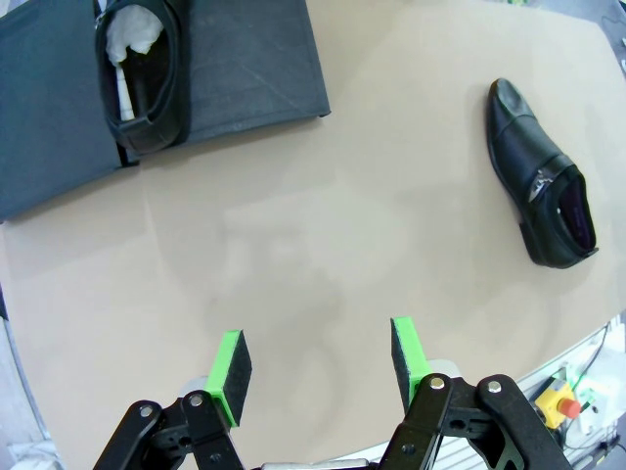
camera range to the stand seen at (x=254, y=70): 32.4 cm
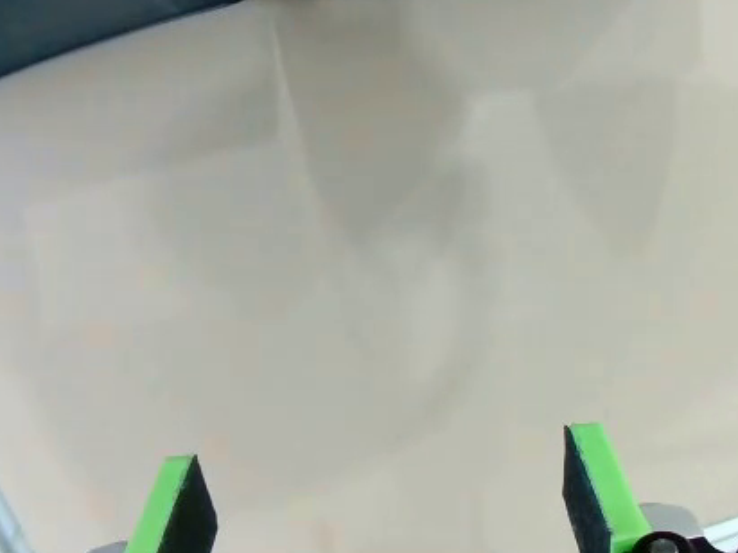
camera range to the surface at (x=613, y=74): 30.7 cm
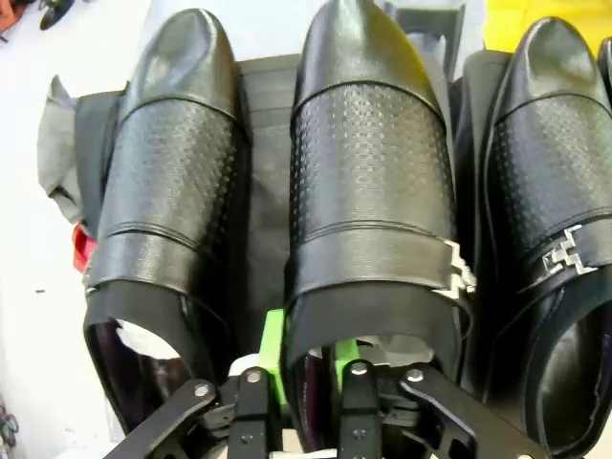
camera range to the surface at (x=313, y=211): 13.5 cm
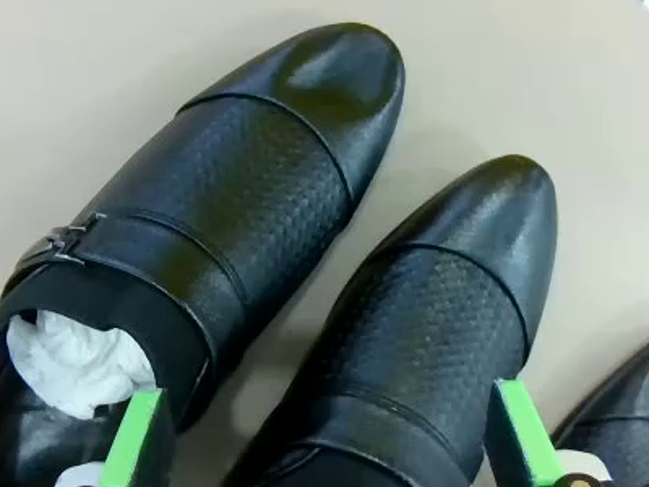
camera range to the shoe seen at (x=427, y=315): 21.2 cm
